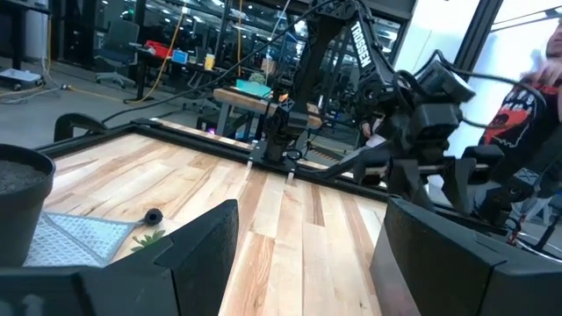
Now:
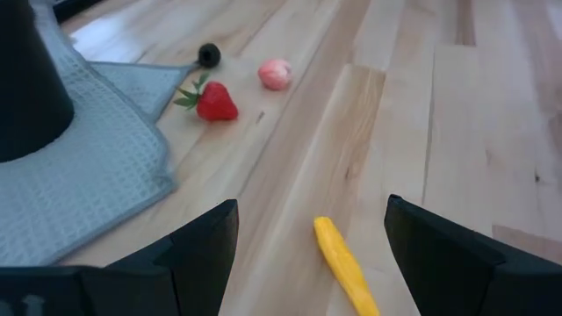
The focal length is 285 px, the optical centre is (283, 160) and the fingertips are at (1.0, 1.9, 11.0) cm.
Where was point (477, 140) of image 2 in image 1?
[329, 282]
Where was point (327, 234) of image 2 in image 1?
out of view
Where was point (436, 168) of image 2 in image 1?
[308, 299]
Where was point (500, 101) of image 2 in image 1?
[340, 260]
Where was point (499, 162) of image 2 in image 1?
[341, 295]
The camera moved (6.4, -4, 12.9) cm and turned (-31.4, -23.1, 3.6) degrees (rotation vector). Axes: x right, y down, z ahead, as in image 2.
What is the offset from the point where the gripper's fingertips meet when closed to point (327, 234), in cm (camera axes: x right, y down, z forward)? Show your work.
In image 1: out of view, so can't triangulate
Estimated depth ≈ 17.3 cm
Right of the camera = (x − centre x) × depth ÷ focal length = (327 − 283) × 17.3 ÷ 285 = 2.7 cm
Down from the camera = (y − centre y) × depth ÷ focal length = (234 − 160) × 17.3 ÷ 285 = 4.5 cm
From the fingertips = (right, down, depth) − fingertips = (2.7, 4.5, 17.3) − (1.0, 1.9, 11.0) = (1.7, 2.6, 6.3) cm
Between the fingers? no
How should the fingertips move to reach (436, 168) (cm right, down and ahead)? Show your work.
In image 1: (308, 299)
Lens distortion: small
Corrected for the turn = (308, 299) rotated by (31.4, 23.1, -3.6) degrees = (433, 132)
Parallax in y = 132 − 168 = -36 px
Pixels from centre = 132 − 160 = -28 px
Depth = (focal length × move down − pixels from centre × move ahead) ÷ parallax = (285 × (-4) − (-28) × 12.9) ÷ (-36) = (-1140 − (-361.2)) ÷ (-36) = -778.8 ÷ (-36) = 21.6 cm
Right of the camera = (x − centre x) × depth ÷ focal length = (436 − 283) × 21.6 ÷ 285 = 11.6 cm
Down from the camera = (y − centre y) × depth ÷ focal length = (168 − 160) × 21.6 ÷ 285 = 0.6 cm
From the fingertips = (right, down, depth) − fingertips = (11.6, 0.6, 21.6) − (1.0, 1.9, 11.0) = (10.6, -1.3, 10.6) cm
Between the fingers? no
